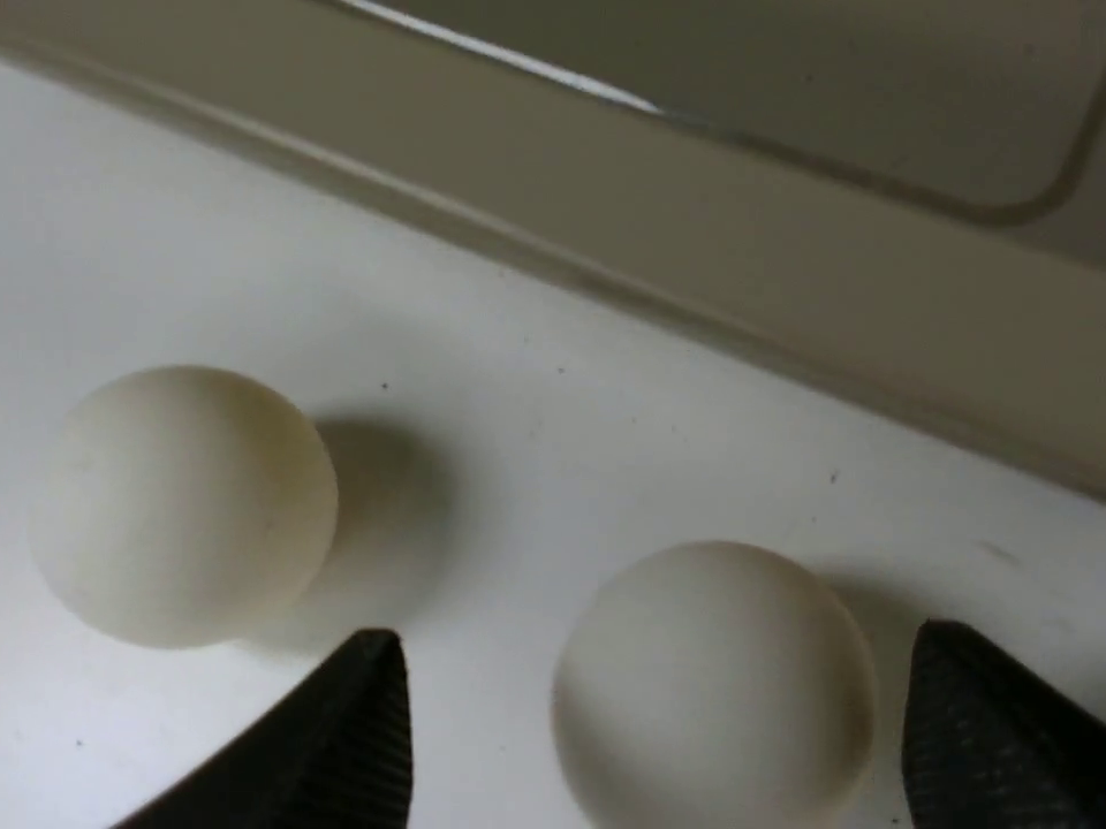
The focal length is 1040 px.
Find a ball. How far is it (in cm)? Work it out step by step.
Position in the image: (186, 504)
Opposite edges: (46, 462), (324, 555)
Apparent span = √((324 - 46)² + (555 - 462)²) = 293 px
True span ≈ 3.7 cm
Depth = focal length × true span / apparent span = 1040 × 3.7 / 293 = 13.1 cm
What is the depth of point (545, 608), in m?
0.158
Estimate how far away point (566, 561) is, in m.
0.161
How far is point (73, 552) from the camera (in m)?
0.132
